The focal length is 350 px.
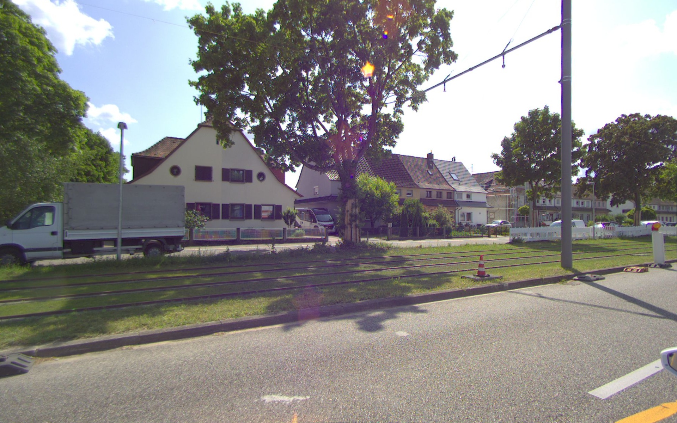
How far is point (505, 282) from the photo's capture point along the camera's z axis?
8.30m

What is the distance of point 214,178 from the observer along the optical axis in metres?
27.5

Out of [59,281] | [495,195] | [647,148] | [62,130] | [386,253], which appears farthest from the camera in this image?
[495,195]

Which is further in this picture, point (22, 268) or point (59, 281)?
point (22, 268)

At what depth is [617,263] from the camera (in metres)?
11.4

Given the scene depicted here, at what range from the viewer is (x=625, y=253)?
1492cm

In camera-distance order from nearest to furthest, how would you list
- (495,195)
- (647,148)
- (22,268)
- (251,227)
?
(22,268), (251,227), (647,148), (495,195)

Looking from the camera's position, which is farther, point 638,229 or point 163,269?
point 638,229

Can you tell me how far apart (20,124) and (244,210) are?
17723 millimetres

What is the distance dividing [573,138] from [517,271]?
72.1 ft

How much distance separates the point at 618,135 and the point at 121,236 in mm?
41427

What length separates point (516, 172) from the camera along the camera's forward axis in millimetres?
25367

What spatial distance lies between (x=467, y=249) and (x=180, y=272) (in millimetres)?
13149

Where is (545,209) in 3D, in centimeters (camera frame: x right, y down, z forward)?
(3465, -66, 5892)

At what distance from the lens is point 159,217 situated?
13.1m

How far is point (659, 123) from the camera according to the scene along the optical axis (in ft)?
104

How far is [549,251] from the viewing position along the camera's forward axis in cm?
1602

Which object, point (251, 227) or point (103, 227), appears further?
point (251, 227)

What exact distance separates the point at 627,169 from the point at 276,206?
34.2 m

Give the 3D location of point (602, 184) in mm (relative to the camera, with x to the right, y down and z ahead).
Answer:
(25689, -2814, 34063)

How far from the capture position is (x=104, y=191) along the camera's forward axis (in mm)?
12308

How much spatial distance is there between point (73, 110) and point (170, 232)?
5213 mm

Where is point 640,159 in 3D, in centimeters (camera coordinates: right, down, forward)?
(2754, -483, 3196)
